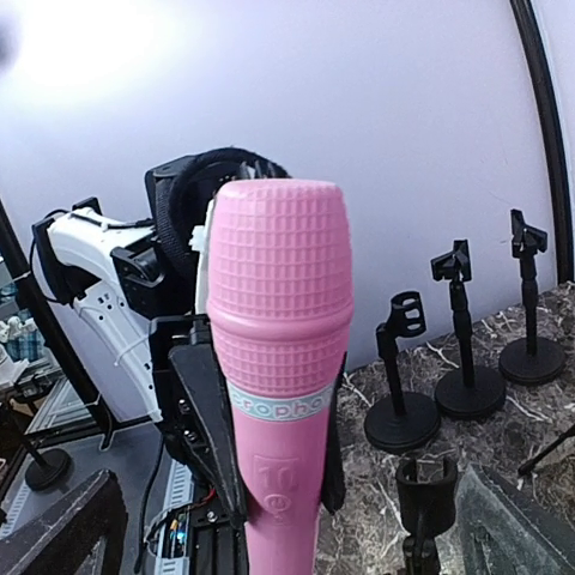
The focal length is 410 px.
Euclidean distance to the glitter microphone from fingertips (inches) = 2
